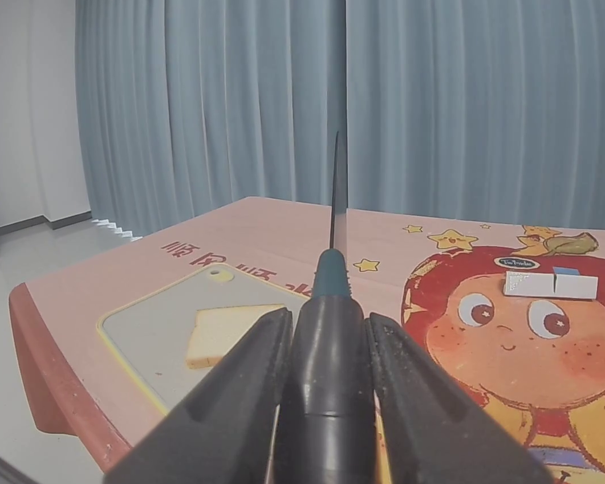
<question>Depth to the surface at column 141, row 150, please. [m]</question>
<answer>Approx. 1.953 metres</answer>
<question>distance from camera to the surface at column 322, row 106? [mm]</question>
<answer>Approx. 1079 millimetres</answer>
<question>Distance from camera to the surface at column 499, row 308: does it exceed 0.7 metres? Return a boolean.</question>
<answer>False</answer>
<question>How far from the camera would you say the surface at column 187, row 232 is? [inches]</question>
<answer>Approx. 23.0 inches</answer>
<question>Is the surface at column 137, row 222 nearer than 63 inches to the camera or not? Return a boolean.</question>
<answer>False</answer>
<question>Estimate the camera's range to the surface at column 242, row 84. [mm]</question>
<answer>Approx. 1313 millimetres</answer>
